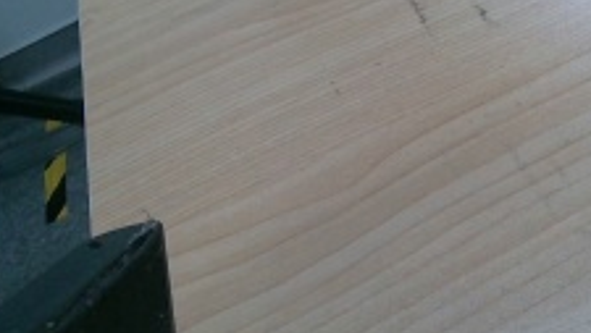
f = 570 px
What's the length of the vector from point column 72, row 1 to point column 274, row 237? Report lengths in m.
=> 1.437
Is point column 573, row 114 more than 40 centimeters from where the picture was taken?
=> No
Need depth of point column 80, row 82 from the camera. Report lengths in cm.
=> 149.7
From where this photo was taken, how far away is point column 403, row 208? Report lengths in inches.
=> 7.2
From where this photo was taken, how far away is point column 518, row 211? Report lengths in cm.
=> 16.7
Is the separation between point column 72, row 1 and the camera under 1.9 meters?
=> Yes
